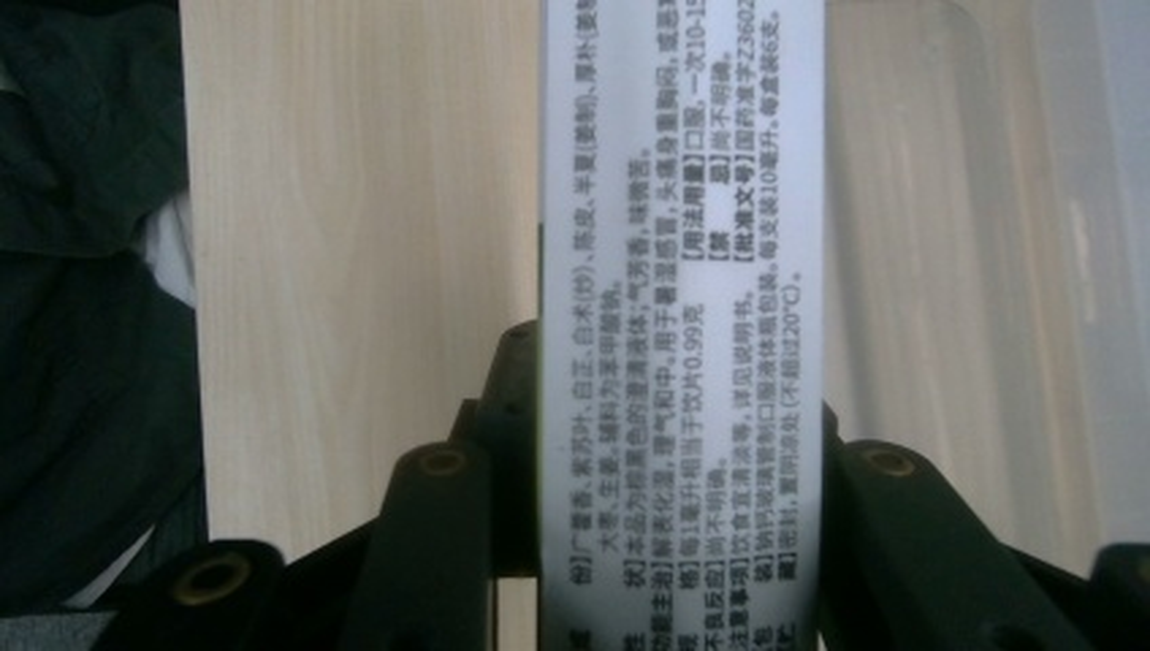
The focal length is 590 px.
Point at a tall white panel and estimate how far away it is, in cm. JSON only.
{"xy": [679, 310], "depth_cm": 6.6}
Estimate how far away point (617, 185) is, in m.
0.07
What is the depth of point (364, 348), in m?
0.27
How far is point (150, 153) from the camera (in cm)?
33.2
